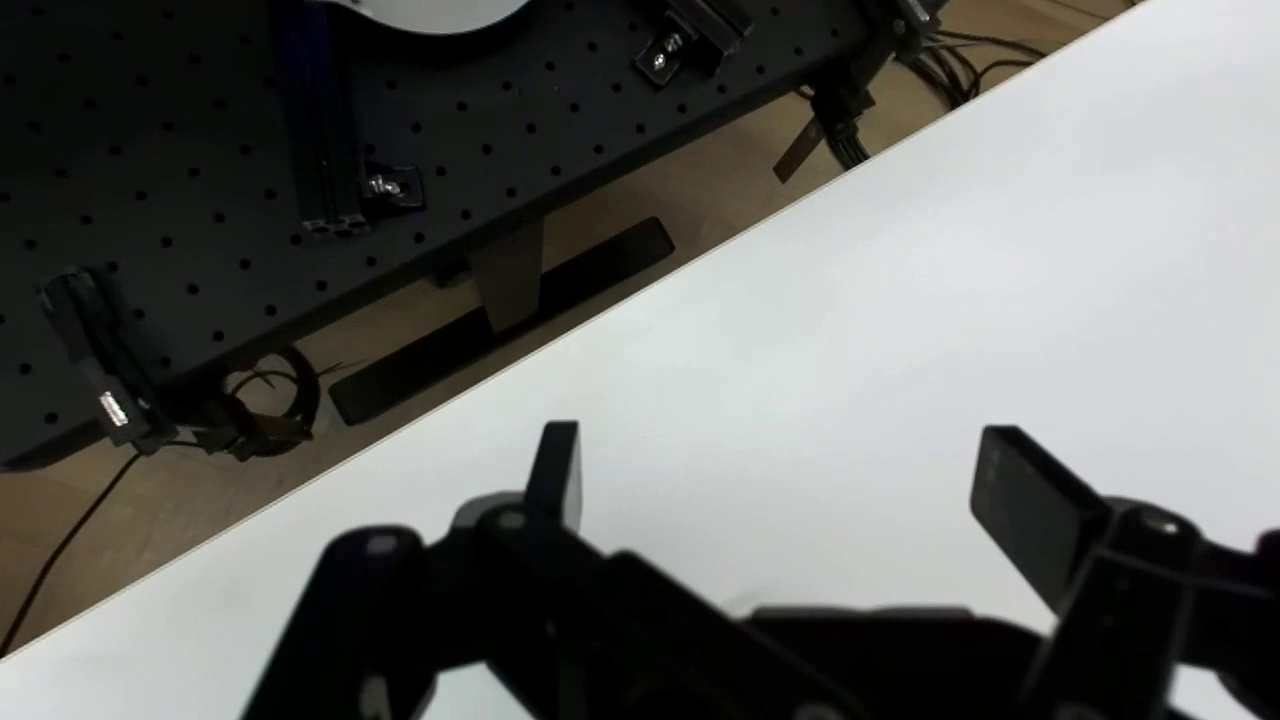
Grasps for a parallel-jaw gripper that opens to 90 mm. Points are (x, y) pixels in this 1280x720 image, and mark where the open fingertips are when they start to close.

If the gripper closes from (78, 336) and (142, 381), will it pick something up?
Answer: No

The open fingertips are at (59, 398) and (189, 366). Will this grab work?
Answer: Yes

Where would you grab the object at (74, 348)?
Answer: [[72, 378], [148, 339]]

